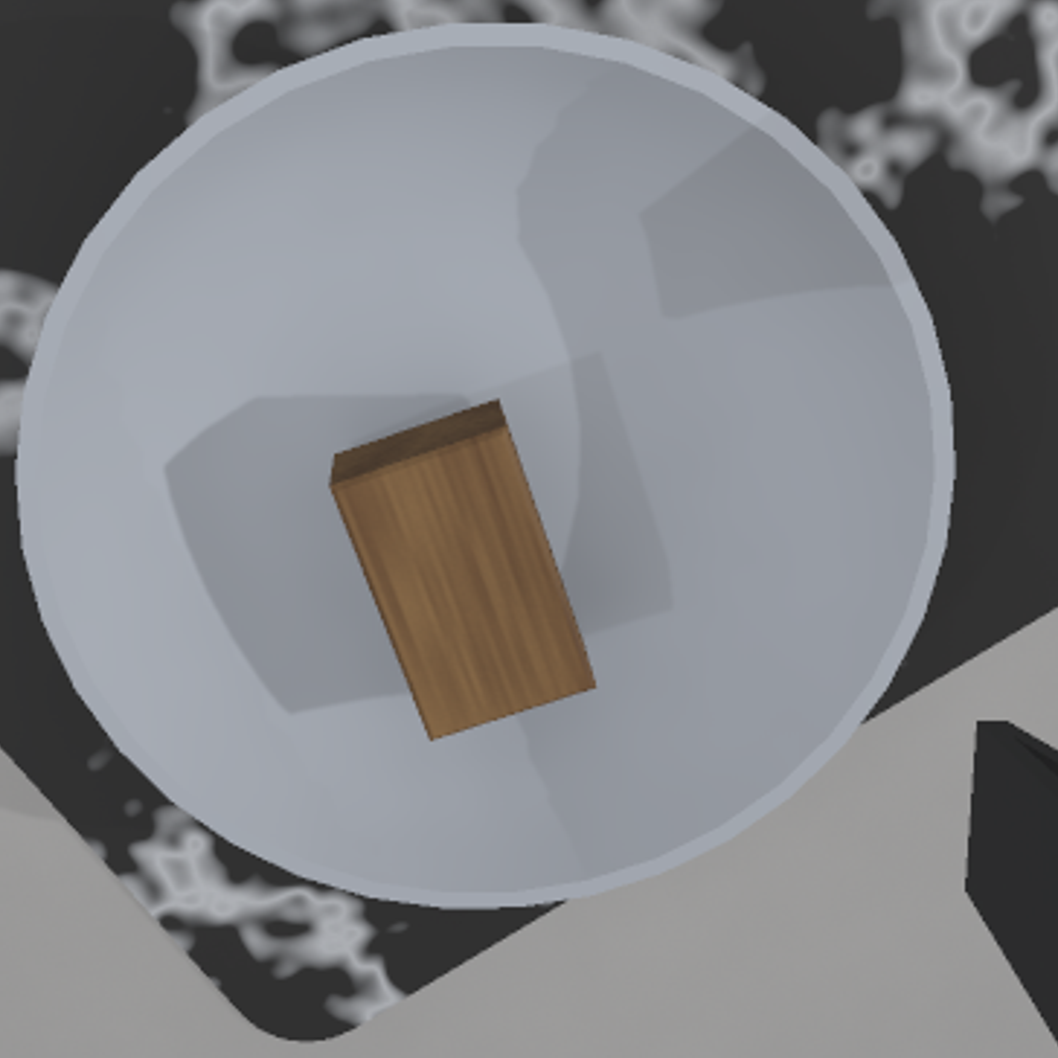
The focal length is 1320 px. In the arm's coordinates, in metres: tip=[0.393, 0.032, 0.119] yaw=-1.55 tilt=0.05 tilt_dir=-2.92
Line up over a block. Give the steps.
Block: at (460, 571)
Where the gripper would land: (428, 524)
Gap right in the picture: about 0.005 m
Gap up in the picture: about -0.007 m
Picture right, in the arm's axes = (cos(yaw), sin(yaw)) = (cos(-1.55), sin(-1.55)) = (0.021, -1.000)
Picture up, in the arm's axes = (-sin(yaw), cos(yaw)) = (1.000, 0.021)
Move = gap right * picture right + gap up * picture up = 0.005 * (0.021, -1.000) + (-0.007) * (1.000, 0.021) = (-0.007, -0.005) m
New position = tip + move = (0.393, 0.032) + (-0.007, -0.005) = (0.386, 0.027) m
Length of the move = sqrt((-0.007)^2 + (-0.005)^2) = 0.009 m
Lined up before moving (within 0.02 m)? 0.009 < 0.02, so yes
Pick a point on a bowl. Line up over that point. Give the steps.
Bowl: at (632, 390)
Where the gripper would land: (428, 524)
Gap right in the picture: about 0.033 m
Gap up in the picture: about 0.014 m
Picture right, in the arm's axes = (cos(yaw), sin(yaw)) = (cos(-1.55), sin(-1.55)) = (0.021, -1.000)
Picture up, in the arm's axes = (-sin(yaw), cos(yaw)) = (1.000, 0.021)
Move = gap right * picture right + gap up * picture up = 0.033 * (0.021, -1.000) + 0.014 * (1.000, 0.021) = (0.015, -0.033) m
New position = tip + move = (0.393, 0.032) + (0.015, -0.033) = (0.408, -0.001) m
Length of the move = sqrt(0.015^2 + (-0.033)^2) = 0.036 m
Lined up before moving (within 0.02 m)? 0.036 >= 0.02, so no
